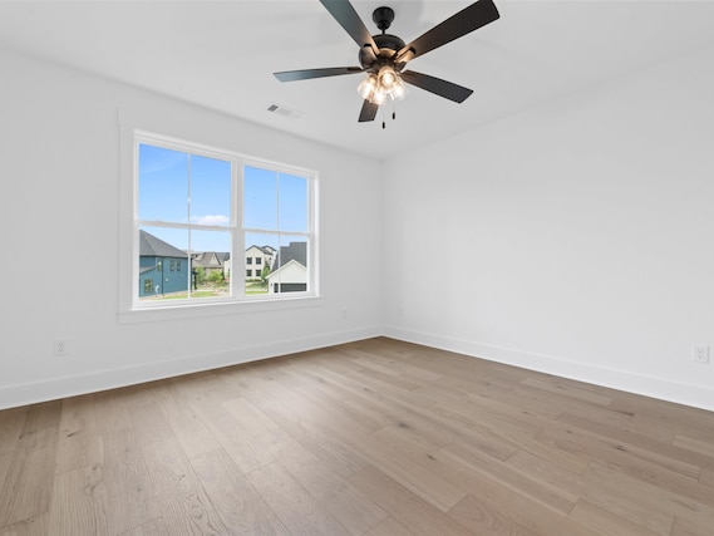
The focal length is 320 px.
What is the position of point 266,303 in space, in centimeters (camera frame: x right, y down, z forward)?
(-106, 41, 383)

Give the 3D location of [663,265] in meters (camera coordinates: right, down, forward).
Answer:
(2.50, -0.02, 2.56)

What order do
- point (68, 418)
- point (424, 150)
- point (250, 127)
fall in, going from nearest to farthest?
point (68, 418) → point (250, 127) → point (424, 150)

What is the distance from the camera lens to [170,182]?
335 cm

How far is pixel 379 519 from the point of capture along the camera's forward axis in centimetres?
138

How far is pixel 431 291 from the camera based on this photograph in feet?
14.3

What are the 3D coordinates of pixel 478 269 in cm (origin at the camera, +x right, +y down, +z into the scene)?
(146, 2, 383)

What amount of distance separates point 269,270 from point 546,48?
3.45m

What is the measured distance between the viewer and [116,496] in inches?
60.9

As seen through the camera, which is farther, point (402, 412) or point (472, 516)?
point (402, 412)

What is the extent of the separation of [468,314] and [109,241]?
3772 millimetres

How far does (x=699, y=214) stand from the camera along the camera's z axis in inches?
94.8

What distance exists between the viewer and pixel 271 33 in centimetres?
231

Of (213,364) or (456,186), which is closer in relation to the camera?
(213,364)

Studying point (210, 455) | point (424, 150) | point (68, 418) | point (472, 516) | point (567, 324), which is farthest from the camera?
point (424, 150)

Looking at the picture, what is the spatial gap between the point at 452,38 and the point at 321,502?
2502mm

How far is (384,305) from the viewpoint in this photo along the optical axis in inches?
198

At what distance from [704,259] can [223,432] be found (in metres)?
3.71

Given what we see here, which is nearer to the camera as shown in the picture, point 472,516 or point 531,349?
point 472,516

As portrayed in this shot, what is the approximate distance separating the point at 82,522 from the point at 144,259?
2.31 meters

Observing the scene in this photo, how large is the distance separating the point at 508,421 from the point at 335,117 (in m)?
3.27

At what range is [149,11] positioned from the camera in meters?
2.14

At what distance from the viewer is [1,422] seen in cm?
230
